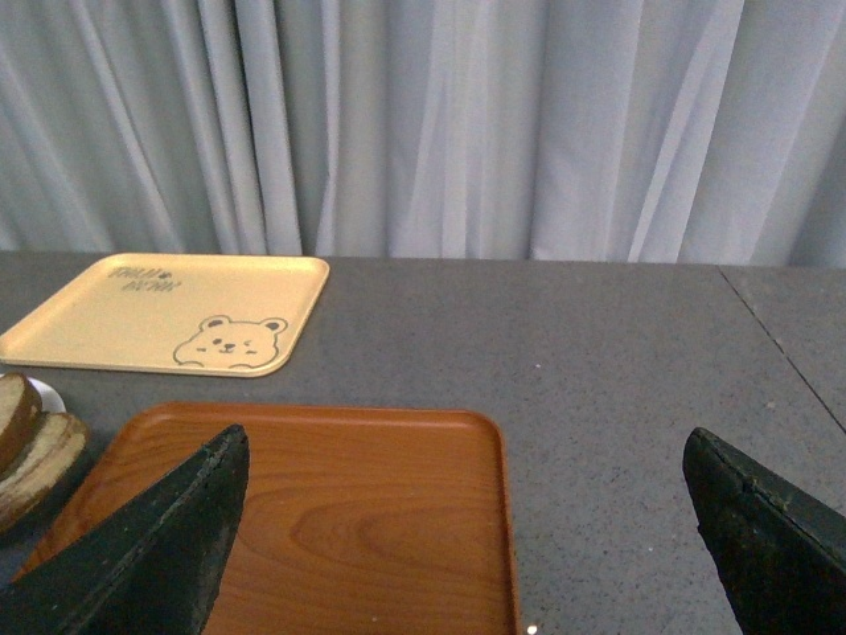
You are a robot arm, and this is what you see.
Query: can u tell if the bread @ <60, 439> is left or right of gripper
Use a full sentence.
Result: The side of the gripper that the bread @ <60, 439> is on is the left.
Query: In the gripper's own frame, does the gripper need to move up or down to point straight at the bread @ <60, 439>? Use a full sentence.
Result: For pointing at the bread @ <60, 439>, the required vertical shift in the gripper's frame is down.
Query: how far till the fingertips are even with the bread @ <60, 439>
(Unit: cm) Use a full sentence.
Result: Ignoring sideways offset, the bread @ <60, 439> is ahead of the fingertips along the tool axis by 18.6 cm.
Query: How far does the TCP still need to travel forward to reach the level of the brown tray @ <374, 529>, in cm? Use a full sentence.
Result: The forward distance from the fingertips along the gripper's axis to the brown tray @ <374, 529> is 16.2 cm.
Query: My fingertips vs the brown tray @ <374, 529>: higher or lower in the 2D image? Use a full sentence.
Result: The fingertips are higher in the 2D image.
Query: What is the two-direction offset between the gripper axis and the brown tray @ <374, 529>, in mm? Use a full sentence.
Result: The in-plane displacement from the gripper axis to the brown tray @ <374, 529> amounts to 42 mm left and 230 mm down.
